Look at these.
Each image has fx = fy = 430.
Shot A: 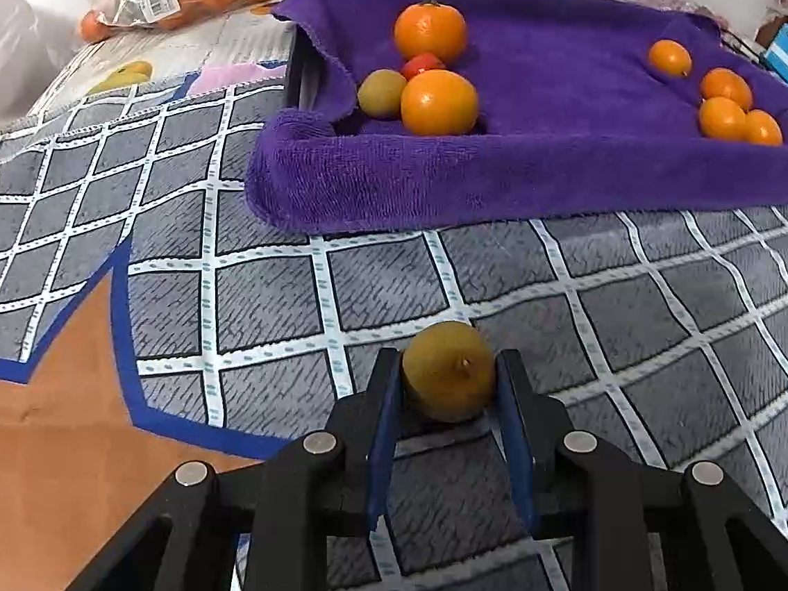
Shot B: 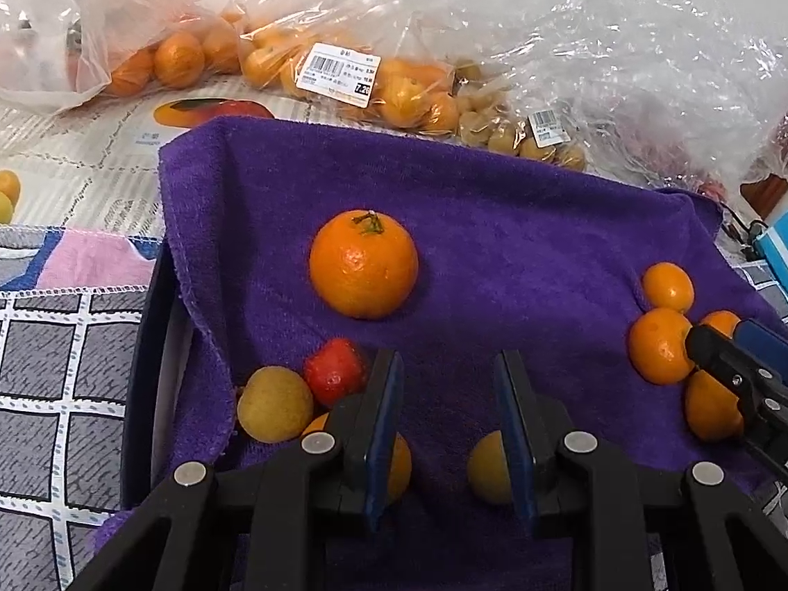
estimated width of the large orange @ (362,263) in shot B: 4.2 centimetres
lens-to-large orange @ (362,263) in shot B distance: 15.2 centimetres
